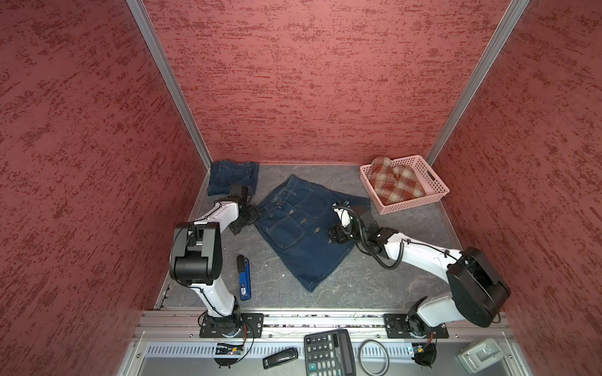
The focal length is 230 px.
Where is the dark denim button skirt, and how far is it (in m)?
(220, 170), 1.135 m
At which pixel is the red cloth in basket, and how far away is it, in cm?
(386, 180), 107.0 cm
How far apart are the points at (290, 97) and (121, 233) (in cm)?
76.3
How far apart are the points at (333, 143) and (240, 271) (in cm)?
72.7
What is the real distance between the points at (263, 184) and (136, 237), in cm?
55.8
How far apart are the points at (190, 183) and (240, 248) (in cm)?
42.1
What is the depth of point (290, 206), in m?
1.051
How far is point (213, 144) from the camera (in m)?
1.176
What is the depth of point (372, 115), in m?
1.039
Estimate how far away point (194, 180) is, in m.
1.117
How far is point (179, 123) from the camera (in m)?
1.001
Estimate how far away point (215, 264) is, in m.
0.496
